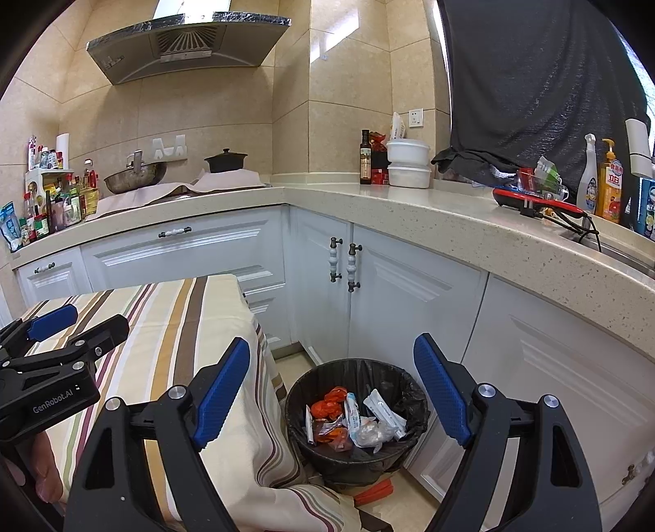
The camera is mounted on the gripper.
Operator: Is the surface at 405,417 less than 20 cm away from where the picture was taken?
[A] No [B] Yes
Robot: A
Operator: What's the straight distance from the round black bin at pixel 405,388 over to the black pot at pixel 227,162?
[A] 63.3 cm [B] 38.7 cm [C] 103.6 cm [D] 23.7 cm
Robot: C
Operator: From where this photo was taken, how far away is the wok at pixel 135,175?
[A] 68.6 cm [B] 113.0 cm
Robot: A
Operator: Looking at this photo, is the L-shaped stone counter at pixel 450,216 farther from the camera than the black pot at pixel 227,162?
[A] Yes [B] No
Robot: B
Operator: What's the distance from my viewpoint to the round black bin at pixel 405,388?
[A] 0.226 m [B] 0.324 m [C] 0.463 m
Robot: C
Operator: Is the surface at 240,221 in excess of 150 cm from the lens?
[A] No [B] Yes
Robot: A
